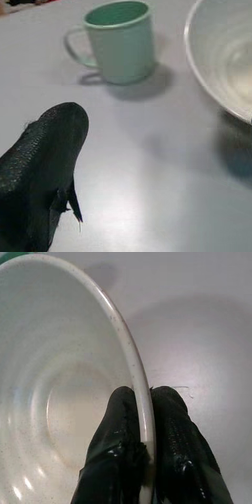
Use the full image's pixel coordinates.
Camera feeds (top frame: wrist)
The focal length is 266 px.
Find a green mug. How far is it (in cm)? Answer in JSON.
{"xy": [118, 39], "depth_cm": 27.8}
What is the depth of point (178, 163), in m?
0.228
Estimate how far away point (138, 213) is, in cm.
19.8
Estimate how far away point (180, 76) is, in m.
0.323
